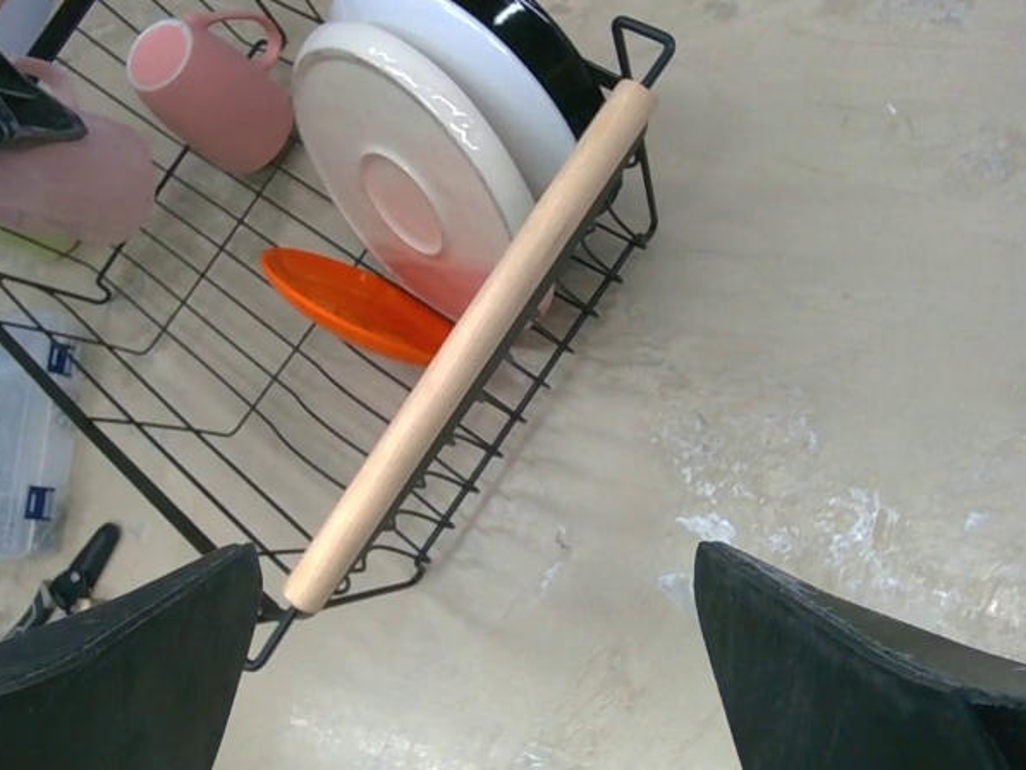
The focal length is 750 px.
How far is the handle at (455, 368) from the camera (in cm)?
29.9
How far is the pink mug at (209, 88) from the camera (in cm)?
52.3
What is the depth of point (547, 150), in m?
0.366
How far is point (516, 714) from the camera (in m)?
0.448
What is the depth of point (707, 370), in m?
0.456
